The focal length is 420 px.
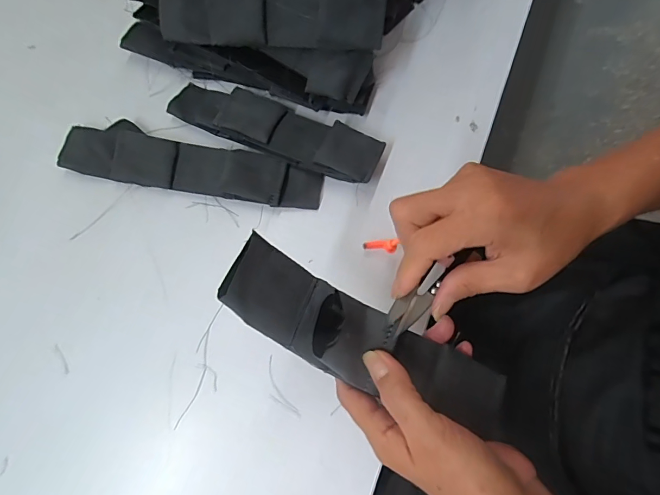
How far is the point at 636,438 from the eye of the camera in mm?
269

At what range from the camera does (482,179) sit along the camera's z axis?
0.23 m

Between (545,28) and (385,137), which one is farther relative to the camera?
(545,28)

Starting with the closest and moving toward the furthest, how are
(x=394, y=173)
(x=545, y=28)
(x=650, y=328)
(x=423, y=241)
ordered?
(x=423, y=241)
(x=650, y=328)
(x=394, y=173)
(x=545, y=28)

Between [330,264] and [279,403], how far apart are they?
0.12 meters

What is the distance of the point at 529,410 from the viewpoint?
0.32 m

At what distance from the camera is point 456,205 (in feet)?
0.72

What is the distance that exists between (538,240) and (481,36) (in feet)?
1.01

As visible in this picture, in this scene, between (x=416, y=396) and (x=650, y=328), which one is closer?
(x=416, y=396)

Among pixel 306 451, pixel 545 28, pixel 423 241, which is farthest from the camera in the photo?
pixel 545 28

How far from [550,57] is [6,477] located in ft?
4.89

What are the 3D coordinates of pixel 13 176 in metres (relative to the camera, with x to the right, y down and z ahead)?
(-0.288, -0.065, 0.380)

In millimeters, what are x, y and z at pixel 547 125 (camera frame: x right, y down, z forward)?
(639, -359, 1224)

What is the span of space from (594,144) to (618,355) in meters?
1.15

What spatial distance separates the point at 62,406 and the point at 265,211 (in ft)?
0.74

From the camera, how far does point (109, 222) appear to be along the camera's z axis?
37.1cm

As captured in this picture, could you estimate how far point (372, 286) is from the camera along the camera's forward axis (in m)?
0.36

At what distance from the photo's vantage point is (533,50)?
1236mm

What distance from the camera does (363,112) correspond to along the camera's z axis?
38.9cm

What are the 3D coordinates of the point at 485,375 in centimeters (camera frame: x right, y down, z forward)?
(10.2, 8.4, 27.3)

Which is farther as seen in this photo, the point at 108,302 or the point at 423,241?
the point at 108,302

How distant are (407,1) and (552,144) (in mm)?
980

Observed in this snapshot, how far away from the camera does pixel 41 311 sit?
1.148 feet
